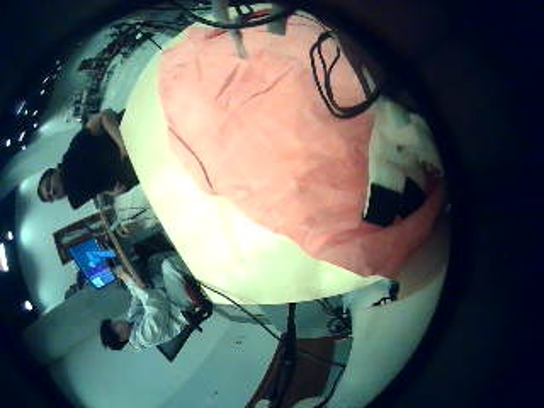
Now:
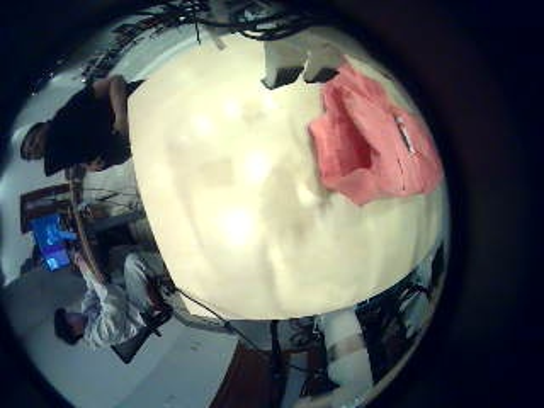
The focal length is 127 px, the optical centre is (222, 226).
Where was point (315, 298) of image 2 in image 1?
[329, 274]
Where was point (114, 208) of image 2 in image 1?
[146, 222]
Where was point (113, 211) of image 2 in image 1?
[145, 225]
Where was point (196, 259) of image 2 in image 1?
[201, 247]
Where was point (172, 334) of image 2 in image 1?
[214, 329]
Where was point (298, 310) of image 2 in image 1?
[313, 290]
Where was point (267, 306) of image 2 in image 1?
[277, 288]
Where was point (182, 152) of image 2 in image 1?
[166, 157]
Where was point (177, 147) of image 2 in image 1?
[162, 155]
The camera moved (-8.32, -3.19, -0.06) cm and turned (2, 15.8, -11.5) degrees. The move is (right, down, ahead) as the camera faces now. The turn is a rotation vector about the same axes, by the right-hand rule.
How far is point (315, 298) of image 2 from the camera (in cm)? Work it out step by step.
In image 1: (329, 274)
Lens distortion: too large to triangulate
Depth ≈ 20.4 cm
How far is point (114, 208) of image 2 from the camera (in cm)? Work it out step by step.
In image 1: (146, 222)
Lens distortion: too large to triangulate
Depth ≈ 154.7 cm
